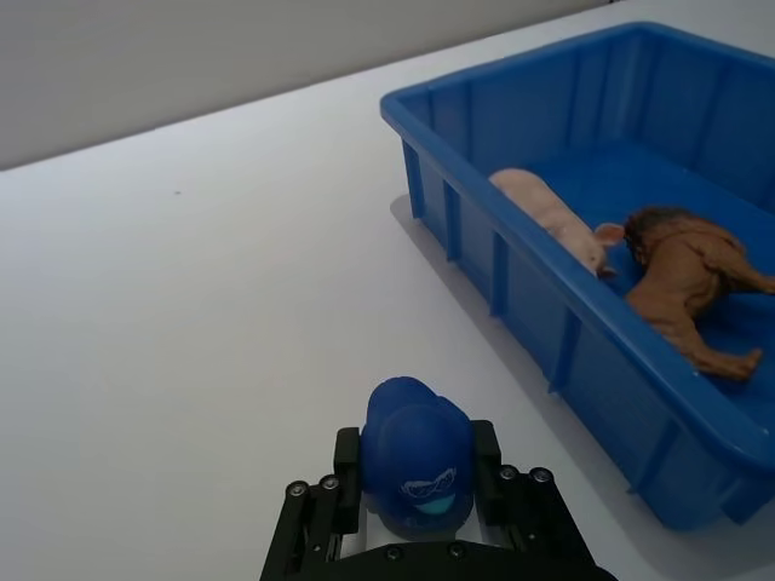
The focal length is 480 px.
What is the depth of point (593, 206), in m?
0.266
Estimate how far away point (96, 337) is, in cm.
24.3
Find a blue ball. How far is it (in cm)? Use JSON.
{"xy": [418, 454], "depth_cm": 13.6}
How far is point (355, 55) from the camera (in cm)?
46.4
